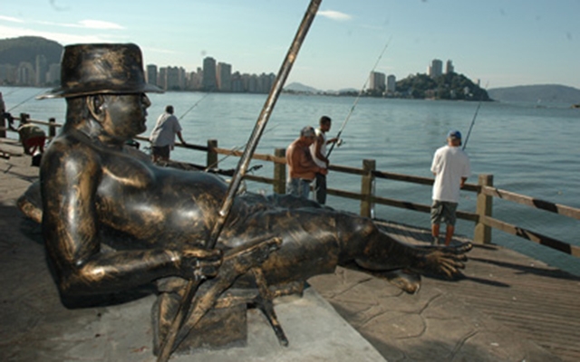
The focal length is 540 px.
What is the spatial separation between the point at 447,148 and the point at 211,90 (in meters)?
4.61

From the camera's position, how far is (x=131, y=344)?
2896 millimetres

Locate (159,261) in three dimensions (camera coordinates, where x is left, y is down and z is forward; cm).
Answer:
(53, 33, 221)

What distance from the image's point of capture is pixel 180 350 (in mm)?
2662

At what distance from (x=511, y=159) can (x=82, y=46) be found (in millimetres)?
34685

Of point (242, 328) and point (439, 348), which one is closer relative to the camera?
point (242, 328)

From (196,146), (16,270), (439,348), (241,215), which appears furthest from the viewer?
(196,146)

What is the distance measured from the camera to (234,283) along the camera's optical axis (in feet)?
8.97

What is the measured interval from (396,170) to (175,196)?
83.4 ft

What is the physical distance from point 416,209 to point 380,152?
26.4m

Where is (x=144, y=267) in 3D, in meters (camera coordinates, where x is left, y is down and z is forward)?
(0.59, 0.35, 2.20)

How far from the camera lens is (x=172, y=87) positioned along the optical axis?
1556 centimetres

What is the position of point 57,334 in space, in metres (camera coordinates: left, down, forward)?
(1.40, 0.92, 3.24)

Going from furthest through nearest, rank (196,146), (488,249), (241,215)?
(196,146)
(488,249)
(241,215)

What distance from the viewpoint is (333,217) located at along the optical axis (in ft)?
8.82

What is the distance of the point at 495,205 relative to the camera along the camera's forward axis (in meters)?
19.8

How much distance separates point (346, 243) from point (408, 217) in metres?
15.3

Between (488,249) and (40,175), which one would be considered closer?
(40,175)

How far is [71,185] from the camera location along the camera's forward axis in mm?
2199

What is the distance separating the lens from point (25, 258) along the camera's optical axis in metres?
5.21

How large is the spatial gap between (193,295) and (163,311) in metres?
0.46

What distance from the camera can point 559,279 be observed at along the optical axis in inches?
269

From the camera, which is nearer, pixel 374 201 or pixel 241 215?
pixel 241 215
